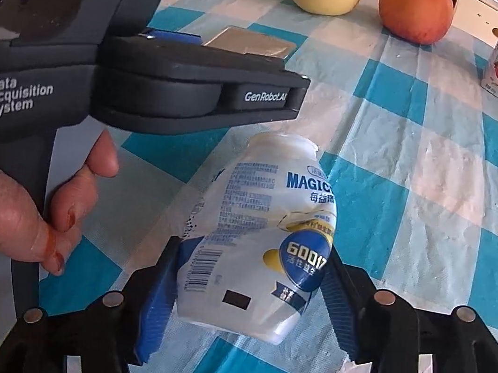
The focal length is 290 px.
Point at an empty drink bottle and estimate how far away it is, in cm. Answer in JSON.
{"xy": [264, 234], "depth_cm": 9.8}
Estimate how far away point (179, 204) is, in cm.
14.8
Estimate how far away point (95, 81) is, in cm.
6.0
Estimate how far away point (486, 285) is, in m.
0.11
